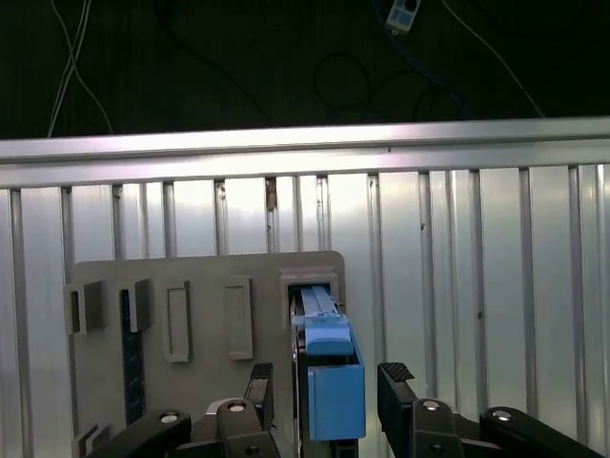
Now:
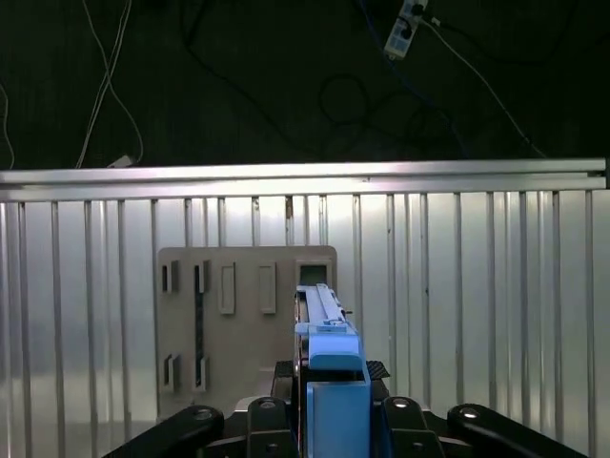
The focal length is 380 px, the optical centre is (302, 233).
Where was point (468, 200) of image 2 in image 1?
[541, 179]
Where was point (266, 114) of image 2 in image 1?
[253, 100]
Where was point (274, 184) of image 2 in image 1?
[248, 160]
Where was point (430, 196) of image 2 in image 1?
[484, 173]
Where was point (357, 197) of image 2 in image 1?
[374, 176]
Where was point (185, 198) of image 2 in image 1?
[113, 185]
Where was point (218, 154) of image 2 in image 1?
hidden
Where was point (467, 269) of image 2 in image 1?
[542, 282]
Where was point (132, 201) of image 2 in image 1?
[33, 191]
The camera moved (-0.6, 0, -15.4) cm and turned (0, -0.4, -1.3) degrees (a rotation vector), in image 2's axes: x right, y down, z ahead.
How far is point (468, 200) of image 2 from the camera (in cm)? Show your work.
Same point in image 1: (541, 179)
Lens distortion: small
Corrected for the turn = (541, 179) rotated by (0, 0.4, 1.3) degrees = (546, 184)
Parallax in x = 546 − 468 = 78 px
Pixels from centre = 546 − 302 = 244 px
Depth = (focal length × move right − pixels from centre × move ahead) / parallax = (380 × (-0.6) − 244 × (-15.4)) / 78 = (-228 − (-3757.6)) / 78 = 3529.6 / 78 = 45.3 cm
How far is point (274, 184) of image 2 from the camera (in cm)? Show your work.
Same point in image 1: (248, 160)
Lens distortion: small
Corrected for the turn = (248, 160) rotated by (0, 0.4, 1.3) degrees = (252, 159)
Parallax in y = 159 − 184 = -25 px
Pixels from centre = 159 − 233 = -74 px
Depth = (focal length × move down − pixels from centre × move ahead) / parallax = (380 × 0 − (-74) × (-15.4)) / (-25) = (0 − 1139.6) / (-25) = -1139.6 / (-25) = 45.6 cm
